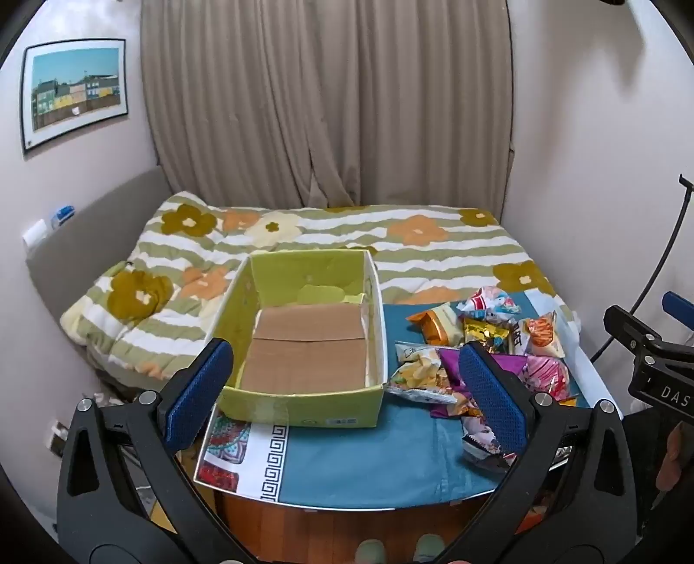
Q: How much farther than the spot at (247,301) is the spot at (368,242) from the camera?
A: How much farther the spot at (368,242) is than the spot at (247,301) from the camera: 0.664 m.
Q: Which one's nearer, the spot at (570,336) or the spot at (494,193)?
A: For the spot at (570,336) versus the spot at (494,193), closer to the camera is the spot at (570,336).
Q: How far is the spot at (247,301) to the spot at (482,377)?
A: In the real scene, the spot at (247,301) and the spot at (482,377) are separated by 0.471 m, point to point.
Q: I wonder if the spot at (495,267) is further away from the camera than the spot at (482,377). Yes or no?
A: yes
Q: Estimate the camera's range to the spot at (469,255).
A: From the lens, the spot at (469,255) is about 1.042 m away.
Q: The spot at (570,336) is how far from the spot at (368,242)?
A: From the spot at (368,242) to the spot at (570,336) it is 0.890 m.
